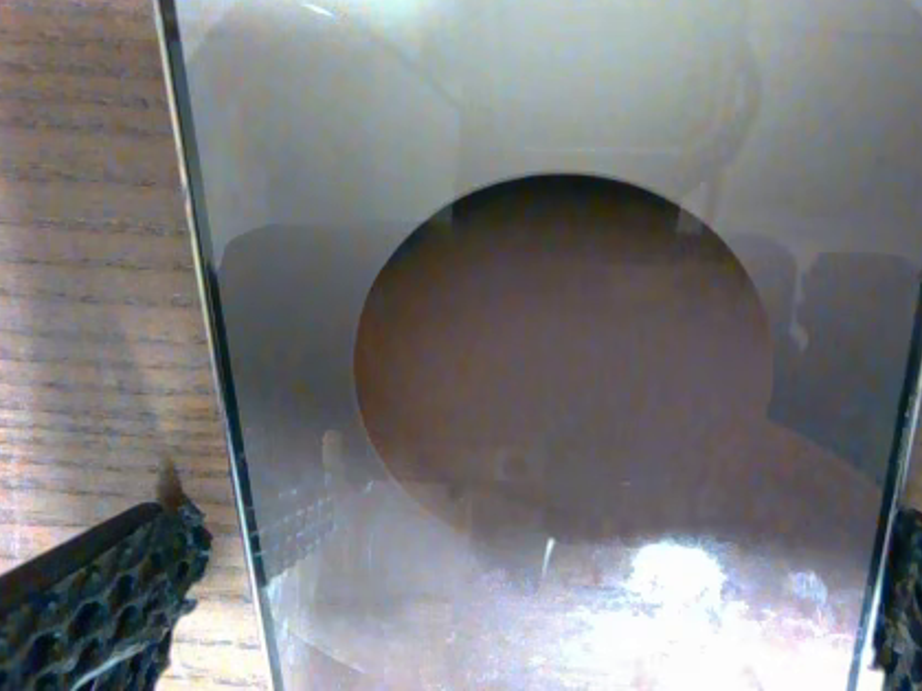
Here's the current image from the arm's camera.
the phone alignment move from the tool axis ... Right 5 mm, up 56 mm.
